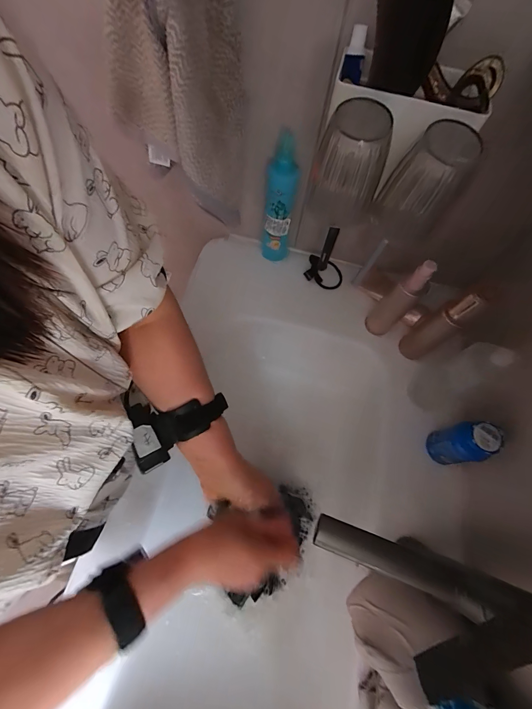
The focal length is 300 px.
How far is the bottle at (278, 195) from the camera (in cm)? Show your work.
Opposite edges: (286, 129), (277, 261)
True span ~ 20.8 cm
Span in pixels = sqrt((286 - 277)**2 + (261 - 129)**2) = 132 px
Depth = focal length * true span / span in pixels = 300 * 20.8 / 132 = 47.3 cm
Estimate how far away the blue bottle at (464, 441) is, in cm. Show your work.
Opposite edges: (425, 446), (503, 438)
True span ~ 10.3 cm
Span in pixels = sqrt((503 - 425)**2 + (446 - 438)**2) = 78 px
Depth = focal length * true span / span in pixels = 300 * 10.3 / 78 = 39.6 cm
